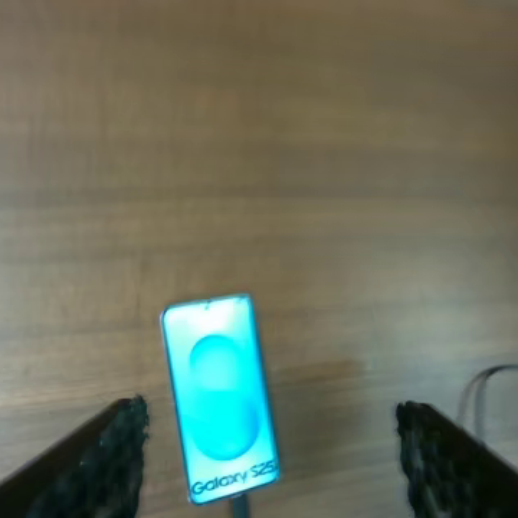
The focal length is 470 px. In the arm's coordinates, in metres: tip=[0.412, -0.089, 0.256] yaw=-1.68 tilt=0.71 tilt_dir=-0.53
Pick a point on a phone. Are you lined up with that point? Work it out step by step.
Phone: at (207, 325)
Where the gripper would land if lowered straight down: (159, 367)
Error right in the picture: about 0.034 m
Error up in the picture: about 0.031 m
Picture right, in the arm's axes = (cos(yaw), sin(yaw)) = (cos(-1.68), sin(-1.68)) = (-0.109, -0.994)
Picture up, in the arm's axes = (-sin(yaw), cos(yaw)) = (0.994, -0.109)
Move = error right * picture right + error up * picture up = 0.034 * (-0.109, -0.994) + 0.031 * (0.994, -0.109) = (0.027, -0.037) m
Goal = tip + move = (0.412, -0.089) + (0.027, -0.037) = (0.439, -0.126) m
Distance to move = sqrt(0.027^2 + (-0.037)^2) = 0.046 m
Lined up (within 0.02 m)? 0.046 >= 0.02, so no
